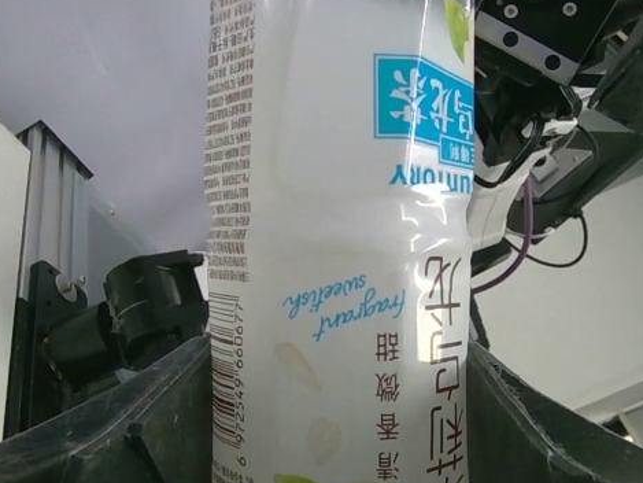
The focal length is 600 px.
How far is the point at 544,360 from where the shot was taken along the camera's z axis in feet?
7.866

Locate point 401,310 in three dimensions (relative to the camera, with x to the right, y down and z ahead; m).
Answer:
(0.016, 0.014, 0.118)

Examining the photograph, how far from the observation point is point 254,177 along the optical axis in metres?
0.122

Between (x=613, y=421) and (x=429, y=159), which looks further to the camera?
(x=613, y=421)

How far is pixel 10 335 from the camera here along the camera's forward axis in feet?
1.659

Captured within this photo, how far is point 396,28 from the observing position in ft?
0.395

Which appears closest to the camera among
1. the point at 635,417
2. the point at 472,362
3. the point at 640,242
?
the point at 472,362

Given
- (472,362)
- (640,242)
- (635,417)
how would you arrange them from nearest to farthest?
(472,362)
(635,417)
(640,242)

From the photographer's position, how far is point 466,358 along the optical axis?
0.390 feet

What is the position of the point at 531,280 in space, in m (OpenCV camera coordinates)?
(0.943, 0.175, 2.603)

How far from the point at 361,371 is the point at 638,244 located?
9.109 ft

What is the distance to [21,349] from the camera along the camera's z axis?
0.506 m

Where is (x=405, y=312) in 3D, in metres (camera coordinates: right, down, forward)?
(0.017, 0.014, 0.119)

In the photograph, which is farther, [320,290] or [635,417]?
[635,417]

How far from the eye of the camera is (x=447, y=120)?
4.99 inches

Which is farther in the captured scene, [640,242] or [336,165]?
[640,242]

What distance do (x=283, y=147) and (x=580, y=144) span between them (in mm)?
849

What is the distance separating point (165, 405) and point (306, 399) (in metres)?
0.030

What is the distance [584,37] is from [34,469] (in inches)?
9.91

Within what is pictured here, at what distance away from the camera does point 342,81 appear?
11.9 cm

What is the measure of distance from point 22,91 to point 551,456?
0.735 metres

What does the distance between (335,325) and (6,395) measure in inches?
17.36

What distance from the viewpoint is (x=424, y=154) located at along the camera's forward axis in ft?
0.400
